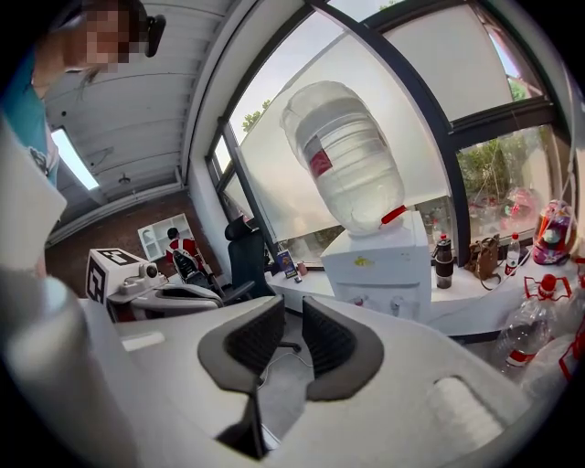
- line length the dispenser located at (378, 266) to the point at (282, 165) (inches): 45
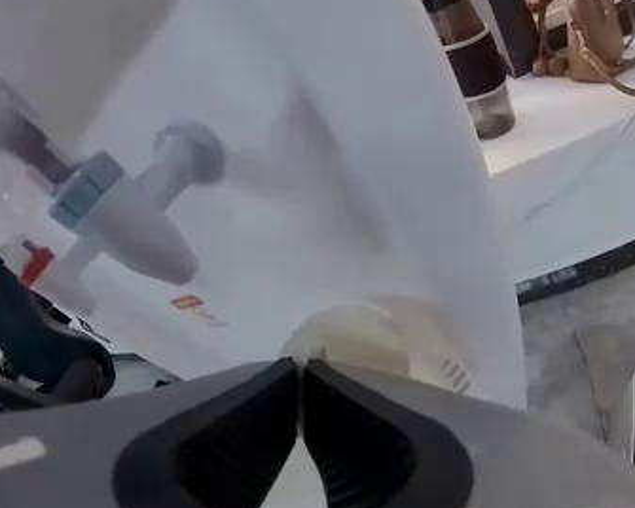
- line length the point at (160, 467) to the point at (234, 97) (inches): 4
